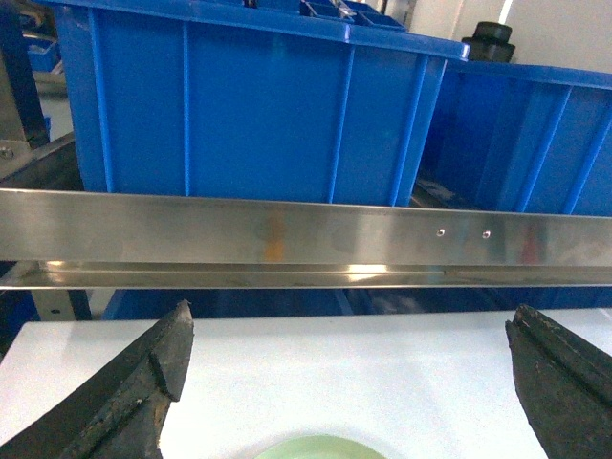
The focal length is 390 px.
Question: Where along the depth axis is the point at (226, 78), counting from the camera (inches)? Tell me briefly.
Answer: About 12.2 in from the camera.

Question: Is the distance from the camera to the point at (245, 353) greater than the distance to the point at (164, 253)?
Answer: yes

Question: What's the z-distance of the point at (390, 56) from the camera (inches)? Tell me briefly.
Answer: 12.7 in, roughly.

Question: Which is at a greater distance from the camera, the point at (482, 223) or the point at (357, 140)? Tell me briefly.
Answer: That's the point at (482, 223).

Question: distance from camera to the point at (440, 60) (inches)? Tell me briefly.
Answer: About 13.2 in.

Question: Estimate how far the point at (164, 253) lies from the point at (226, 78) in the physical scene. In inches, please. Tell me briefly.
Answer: Around 6.6 in.

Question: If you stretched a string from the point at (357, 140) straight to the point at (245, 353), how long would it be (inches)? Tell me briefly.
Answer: 10.3 in

